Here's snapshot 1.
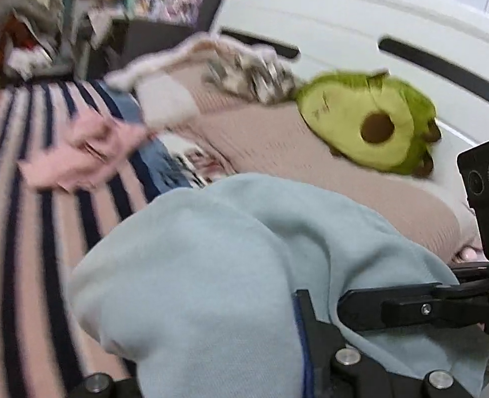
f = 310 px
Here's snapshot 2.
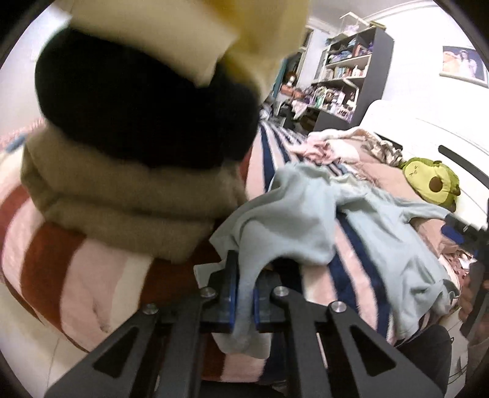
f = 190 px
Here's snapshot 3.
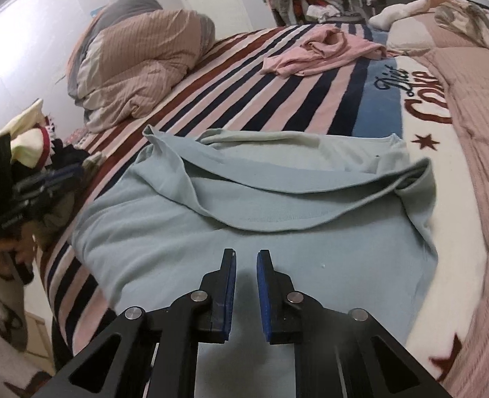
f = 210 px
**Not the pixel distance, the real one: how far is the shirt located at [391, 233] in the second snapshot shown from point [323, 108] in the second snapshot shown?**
~1.564 metres

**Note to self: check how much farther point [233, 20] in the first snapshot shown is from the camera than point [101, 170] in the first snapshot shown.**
It's 0.680 metres farther away.

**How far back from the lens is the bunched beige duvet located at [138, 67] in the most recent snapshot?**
Looks like 0.523 metres.

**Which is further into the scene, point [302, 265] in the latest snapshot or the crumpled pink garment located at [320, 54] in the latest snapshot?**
The crumpled pink garment located at [320, 54] in the latest snapshot is further away.

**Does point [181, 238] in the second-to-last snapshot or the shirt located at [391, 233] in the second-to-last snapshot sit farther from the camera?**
The more distant is the shirt located at [391, 233] in the second-to-last snapshot.

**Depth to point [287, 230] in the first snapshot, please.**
The depth is 0.143 metres.

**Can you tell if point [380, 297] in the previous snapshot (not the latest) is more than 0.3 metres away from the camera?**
no

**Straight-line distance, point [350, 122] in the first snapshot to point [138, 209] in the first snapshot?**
It comes to 0.507 metres.

